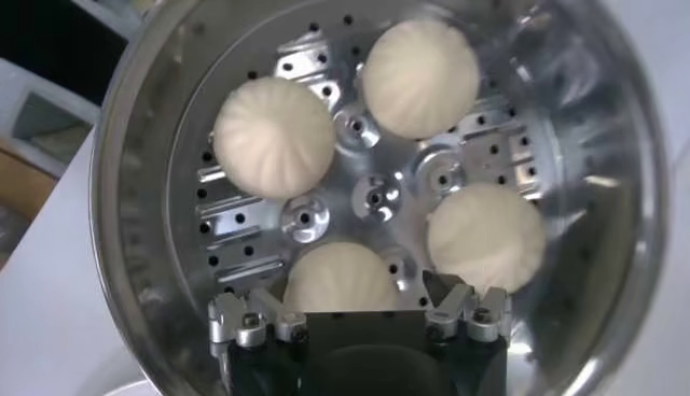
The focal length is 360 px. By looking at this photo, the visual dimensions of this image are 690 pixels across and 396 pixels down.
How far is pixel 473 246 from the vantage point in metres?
0.217

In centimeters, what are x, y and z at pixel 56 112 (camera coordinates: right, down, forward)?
(-70.9, -22.4, 85.5)

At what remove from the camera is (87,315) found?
1.225ft

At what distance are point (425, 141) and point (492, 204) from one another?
0.065 metres

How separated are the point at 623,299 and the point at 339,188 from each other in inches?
6.99

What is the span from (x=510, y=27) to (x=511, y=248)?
0.146 m

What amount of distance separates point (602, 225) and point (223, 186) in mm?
242

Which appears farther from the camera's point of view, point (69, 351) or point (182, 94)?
point (69, 351)

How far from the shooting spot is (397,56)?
8.19 inches

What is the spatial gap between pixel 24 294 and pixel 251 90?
35.8 cm

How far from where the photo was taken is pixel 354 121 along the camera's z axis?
24.9cm

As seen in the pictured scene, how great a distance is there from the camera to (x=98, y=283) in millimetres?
375

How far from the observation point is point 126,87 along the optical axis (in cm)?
17.2

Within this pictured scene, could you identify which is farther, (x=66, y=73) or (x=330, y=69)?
(x=66, y=73)

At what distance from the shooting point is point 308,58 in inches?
9.68

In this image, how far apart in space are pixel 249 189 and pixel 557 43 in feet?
0.696

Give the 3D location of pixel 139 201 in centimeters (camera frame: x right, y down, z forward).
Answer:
(-11.8, -0.2, 20.0)

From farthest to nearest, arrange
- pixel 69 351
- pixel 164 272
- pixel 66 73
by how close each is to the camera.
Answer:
pixel 66 73
pixel 69 351
pixel 164 272

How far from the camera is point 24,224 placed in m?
1.046

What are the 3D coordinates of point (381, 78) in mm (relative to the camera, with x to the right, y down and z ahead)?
(20, -76, 214)

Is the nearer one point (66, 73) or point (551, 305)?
point (551, 305)

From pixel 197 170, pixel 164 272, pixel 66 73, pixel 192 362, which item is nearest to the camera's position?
pixel 192 362

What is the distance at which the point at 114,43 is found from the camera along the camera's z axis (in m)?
0.757
